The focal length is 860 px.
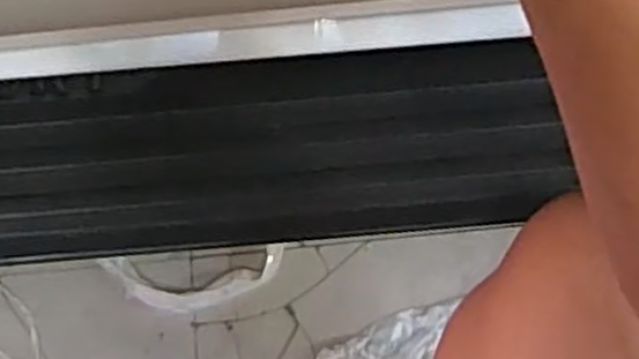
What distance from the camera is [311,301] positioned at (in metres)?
0.918

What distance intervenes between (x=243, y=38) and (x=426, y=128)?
0.140 metres

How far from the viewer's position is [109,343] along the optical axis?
0.904 m

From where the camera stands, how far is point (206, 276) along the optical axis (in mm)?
922

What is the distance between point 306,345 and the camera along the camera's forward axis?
902mm

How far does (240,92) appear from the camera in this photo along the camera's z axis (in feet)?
1.847

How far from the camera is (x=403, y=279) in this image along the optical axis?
0.916 meters

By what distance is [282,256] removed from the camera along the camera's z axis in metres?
0.918

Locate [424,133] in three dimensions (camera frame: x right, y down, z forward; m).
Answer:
(0.064, -0.027, 0.545)

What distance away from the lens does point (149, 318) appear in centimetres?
91.2

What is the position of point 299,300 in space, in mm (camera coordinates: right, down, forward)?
(-22, 132, 920)

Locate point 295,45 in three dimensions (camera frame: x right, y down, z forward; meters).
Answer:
(-0.014, -0.071, 0.468)

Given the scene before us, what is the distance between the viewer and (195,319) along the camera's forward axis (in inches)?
35.61
